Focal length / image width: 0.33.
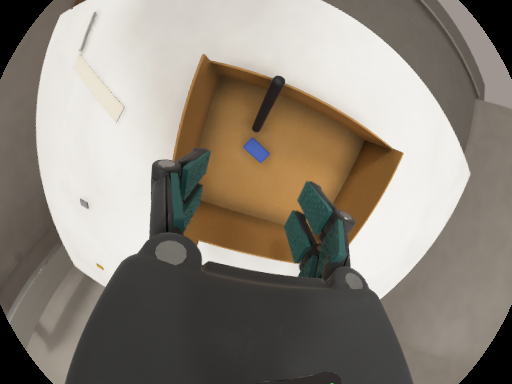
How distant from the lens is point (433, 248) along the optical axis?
4.187ft

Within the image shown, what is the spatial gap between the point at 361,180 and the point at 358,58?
0.848ft

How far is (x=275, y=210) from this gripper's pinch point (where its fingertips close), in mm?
245

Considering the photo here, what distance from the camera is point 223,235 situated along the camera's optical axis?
0.933ft

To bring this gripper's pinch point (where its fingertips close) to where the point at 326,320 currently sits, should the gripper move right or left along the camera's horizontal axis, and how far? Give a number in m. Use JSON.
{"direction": "right", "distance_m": 0.020}

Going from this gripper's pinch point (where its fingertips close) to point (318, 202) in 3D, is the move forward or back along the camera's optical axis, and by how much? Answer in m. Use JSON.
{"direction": "back", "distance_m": 0.020}

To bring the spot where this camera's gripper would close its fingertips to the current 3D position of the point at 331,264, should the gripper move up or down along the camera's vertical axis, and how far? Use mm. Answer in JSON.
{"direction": "down", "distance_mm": 24}

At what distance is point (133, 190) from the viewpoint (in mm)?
343

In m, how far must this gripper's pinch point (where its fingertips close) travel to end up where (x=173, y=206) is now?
0.08

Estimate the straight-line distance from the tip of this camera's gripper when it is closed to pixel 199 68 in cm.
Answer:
15.9

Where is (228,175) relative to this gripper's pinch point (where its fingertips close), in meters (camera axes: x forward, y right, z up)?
(0.199, -0.050, 0.039)

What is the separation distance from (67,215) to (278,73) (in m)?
0.91

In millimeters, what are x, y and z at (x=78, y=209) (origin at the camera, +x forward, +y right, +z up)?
(368, -652, -64)

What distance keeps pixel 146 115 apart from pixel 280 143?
0.28m

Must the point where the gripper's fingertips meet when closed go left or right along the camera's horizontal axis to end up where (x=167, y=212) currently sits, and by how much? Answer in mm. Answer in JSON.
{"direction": "left", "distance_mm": 25}

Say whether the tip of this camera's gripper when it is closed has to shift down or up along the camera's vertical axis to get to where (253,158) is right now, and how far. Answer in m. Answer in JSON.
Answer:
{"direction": "up", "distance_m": 0.069}

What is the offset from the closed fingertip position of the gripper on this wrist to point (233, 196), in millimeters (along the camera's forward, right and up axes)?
(220, -43, -3)

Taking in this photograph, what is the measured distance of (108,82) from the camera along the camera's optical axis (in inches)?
8.66

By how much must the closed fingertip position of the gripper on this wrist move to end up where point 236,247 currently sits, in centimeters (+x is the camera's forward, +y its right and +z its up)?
(14.1, -2.9, -8.7)

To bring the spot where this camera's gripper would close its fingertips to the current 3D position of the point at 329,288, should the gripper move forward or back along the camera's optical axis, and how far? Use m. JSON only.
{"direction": "back", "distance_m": 0.087}
